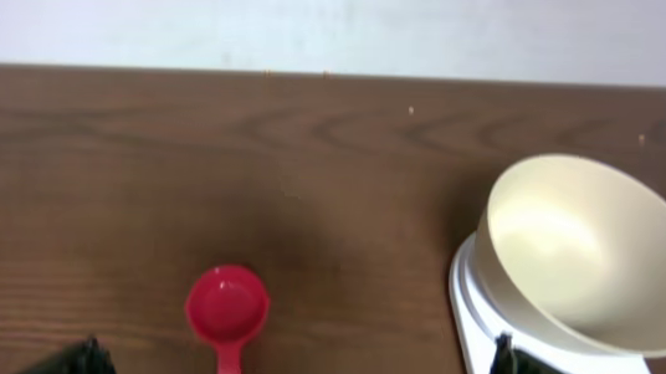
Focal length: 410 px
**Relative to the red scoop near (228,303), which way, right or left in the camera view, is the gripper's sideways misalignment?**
Right

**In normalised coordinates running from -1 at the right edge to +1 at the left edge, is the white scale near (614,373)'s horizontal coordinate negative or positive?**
Negative

